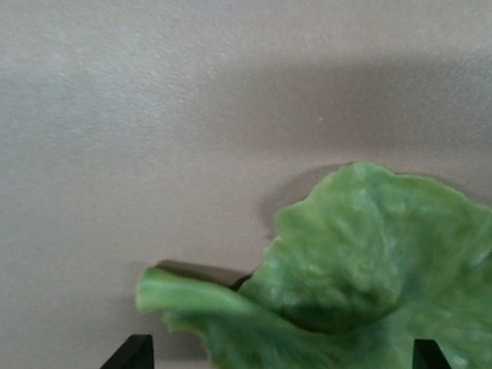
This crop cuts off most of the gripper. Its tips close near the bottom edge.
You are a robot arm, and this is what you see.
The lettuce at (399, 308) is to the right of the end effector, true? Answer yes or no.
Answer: yes
